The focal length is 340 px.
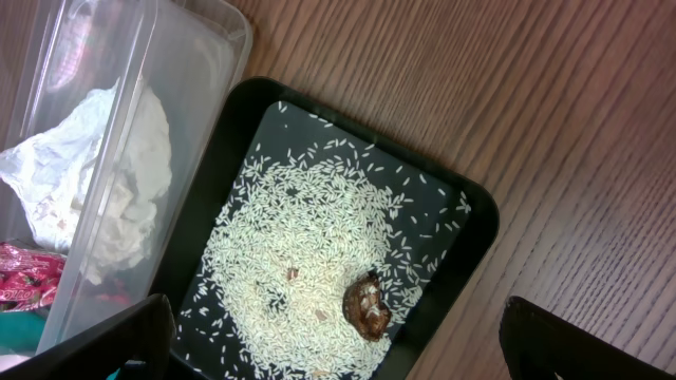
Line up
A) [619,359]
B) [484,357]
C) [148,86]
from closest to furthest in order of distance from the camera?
1. [619,359]
2. [484,357]
3. [148,86]

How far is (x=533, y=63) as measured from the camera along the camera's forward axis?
21.6 centimetres

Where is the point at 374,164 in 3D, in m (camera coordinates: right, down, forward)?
(0.028, -0.018, 0.246)

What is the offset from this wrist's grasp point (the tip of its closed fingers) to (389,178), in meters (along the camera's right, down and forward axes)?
(0.039, -0.042, 0.150)

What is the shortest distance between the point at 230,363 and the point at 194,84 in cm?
23.5

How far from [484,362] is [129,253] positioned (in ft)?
0.935

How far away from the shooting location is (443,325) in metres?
0.248

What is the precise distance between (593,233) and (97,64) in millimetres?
398

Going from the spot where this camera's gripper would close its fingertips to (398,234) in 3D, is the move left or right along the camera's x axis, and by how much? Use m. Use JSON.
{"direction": "right", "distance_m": 0.046}

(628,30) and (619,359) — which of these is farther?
(628,30)

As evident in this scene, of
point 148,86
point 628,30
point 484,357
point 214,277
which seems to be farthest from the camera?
point 214,277

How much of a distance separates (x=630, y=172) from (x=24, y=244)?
48.1 centimetres

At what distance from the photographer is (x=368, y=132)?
24.2cm

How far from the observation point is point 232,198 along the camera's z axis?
0.904 feet

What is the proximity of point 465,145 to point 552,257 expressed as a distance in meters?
0.095

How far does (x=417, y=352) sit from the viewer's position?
0.237m

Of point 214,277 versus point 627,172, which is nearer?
point 627,172

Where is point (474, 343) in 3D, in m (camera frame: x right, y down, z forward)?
(0.101, 0.112, 0.246)

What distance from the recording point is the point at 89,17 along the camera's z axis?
28.4 cm

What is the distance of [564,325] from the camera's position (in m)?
0.074

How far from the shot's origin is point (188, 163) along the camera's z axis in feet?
0.873

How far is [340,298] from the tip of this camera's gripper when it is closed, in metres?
0.175

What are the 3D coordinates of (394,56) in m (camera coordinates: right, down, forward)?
(0.041, -0.091, 0.235)

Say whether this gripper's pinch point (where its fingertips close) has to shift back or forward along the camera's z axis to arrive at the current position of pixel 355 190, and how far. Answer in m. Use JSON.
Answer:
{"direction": "forward", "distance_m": 0.157}

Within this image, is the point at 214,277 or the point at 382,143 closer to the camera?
the point at 382,143

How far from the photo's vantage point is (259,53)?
256 mm

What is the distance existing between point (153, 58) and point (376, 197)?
0.204 m
